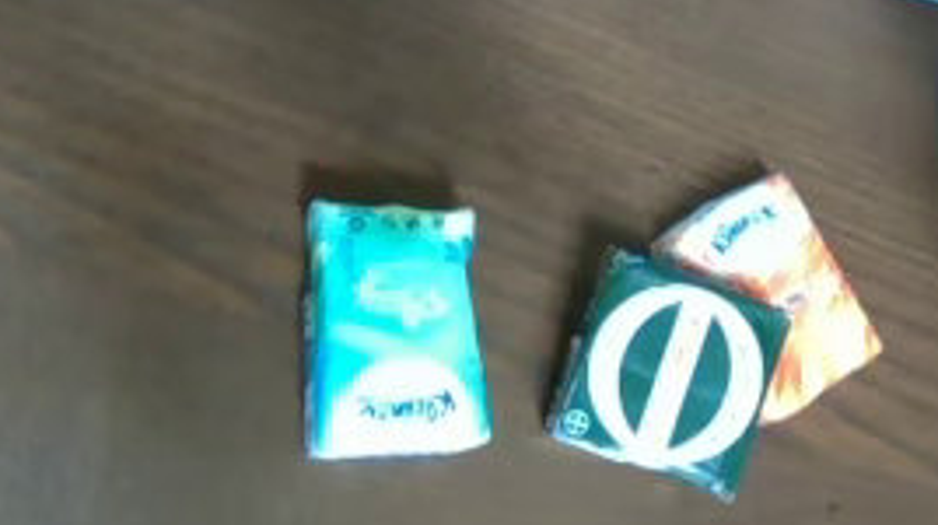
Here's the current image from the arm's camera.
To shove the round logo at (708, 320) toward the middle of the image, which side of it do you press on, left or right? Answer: right
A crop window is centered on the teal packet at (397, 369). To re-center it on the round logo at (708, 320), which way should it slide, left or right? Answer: right
